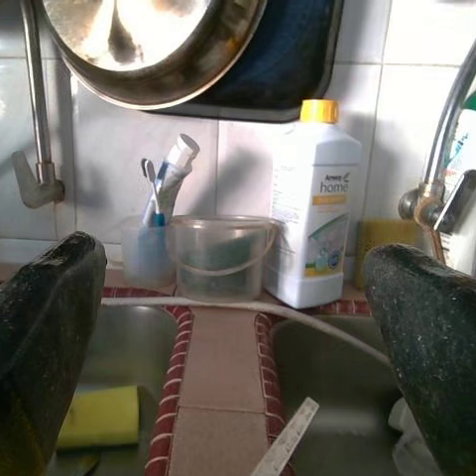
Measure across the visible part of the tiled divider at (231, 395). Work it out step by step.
Physical span ≈ 6.3 cm
Edge pixels: (180, 390), (263, 399)
Span in the image = √((263 − 180)² + (399 − 390)²) = 83 px
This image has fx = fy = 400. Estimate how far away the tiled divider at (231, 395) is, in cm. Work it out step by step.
Depth = focal length × physical span ÷ span in the image = 400 × 6.3 ÷ 83 = 30.4 cm
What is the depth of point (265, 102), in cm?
45.0
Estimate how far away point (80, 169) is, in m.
0.522
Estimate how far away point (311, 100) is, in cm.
42.0
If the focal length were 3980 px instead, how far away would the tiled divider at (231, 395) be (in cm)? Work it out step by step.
Depth = focal length × physical span ÷ span in the image = 3980 × 6.3 ÷ 83 = 302.1 cm
